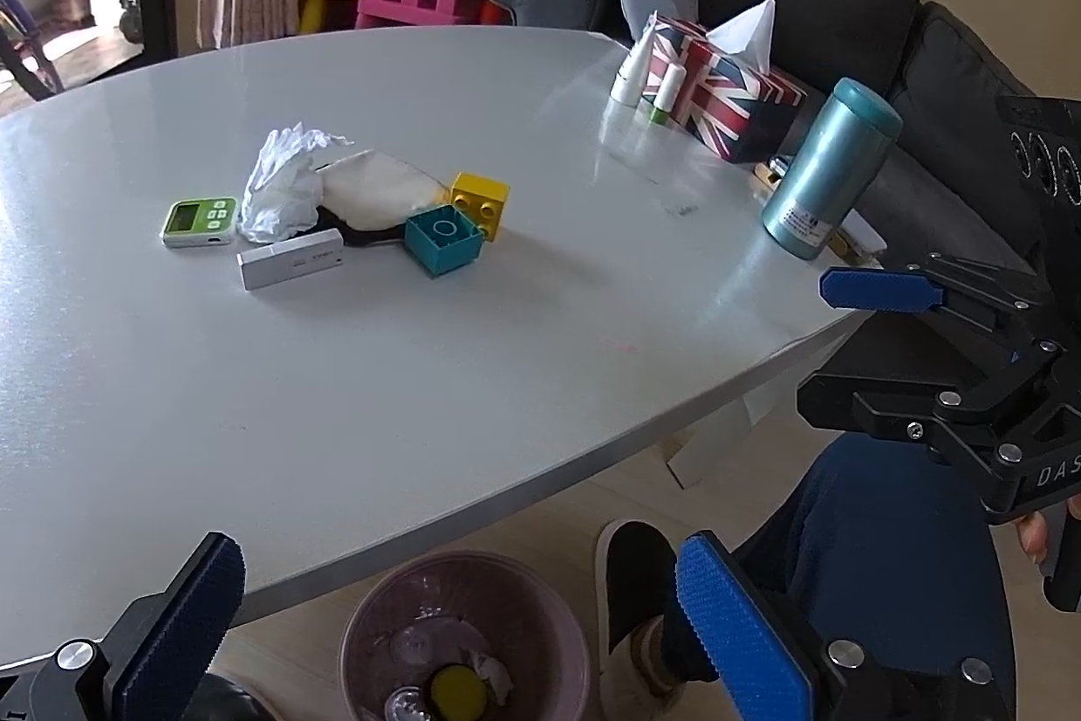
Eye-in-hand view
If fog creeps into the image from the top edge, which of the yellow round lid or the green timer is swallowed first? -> the green timer
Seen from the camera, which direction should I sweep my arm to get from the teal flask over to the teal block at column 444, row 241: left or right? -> left
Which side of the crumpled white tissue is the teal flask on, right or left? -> right
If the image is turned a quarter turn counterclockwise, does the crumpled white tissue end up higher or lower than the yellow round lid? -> lower
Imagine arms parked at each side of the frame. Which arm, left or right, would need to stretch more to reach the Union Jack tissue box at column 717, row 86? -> left
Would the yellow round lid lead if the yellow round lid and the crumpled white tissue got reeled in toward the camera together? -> no
